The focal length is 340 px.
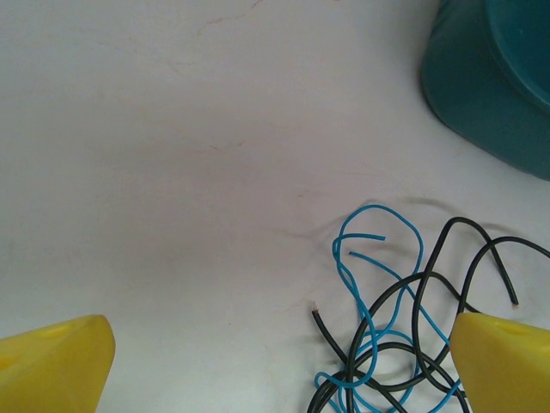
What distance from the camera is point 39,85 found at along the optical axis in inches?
6.14

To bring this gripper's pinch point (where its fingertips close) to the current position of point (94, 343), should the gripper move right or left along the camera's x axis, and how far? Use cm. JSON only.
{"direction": "left", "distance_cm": 4.8}

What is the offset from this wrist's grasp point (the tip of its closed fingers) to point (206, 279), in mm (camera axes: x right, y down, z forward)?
(-35, 1, 70)

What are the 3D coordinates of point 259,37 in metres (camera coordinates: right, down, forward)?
(-0.009, -0.096, 0.192)

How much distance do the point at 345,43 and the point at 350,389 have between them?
0.19 meters

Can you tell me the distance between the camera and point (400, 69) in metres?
0.22

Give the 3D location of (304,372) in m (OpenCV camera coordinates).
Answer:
(0.015, 0.084, 0.170)

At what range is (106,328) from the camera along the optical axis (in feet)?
0.30

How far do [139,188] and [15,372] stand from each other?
0.11 metres

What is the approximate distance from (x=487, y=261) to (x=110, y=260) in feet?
0.72

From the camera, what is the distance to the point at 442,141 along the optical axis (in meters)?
0.22

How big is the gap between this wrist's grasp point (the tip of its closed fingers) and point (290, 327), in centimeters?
8.3

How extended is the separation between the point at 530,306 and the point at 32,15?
0.33 meters

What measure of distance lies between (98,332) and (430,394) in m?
0.18

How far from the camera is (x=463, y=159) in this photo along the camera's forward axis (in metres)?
0.22

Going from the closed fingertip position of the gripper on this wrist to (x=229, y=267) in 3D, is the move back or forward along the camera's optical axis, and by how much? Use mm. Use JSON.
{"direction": "forward", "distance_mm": 74}

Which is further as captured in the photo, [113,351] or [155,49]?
[155,49]

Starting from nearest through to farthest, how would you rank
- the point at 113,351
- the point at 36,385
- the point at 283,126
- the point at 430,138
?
the point at 36,385 → the point at 113,351 → the point at 283,126 → the point at 430,138

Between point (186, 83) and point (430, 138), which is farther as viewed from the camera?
point (430, 138)

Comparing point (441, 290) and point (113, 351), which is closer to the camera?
point (113, 351)

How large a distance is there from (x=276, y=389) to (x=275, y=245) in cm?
7.0

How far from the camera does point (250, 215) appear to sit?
6.88 inches

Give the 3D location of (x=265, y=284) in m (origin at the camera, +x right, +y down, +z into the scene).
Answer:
(-0.005, 0.040, 0.171)

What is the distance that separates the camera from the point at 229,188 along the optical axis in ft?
0.57

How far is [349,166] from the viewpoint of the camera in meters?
0.20

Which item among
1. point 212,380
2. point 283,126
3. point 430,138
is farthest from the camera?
point 430,138

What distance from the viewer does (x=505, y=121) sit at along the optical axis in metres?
0.18
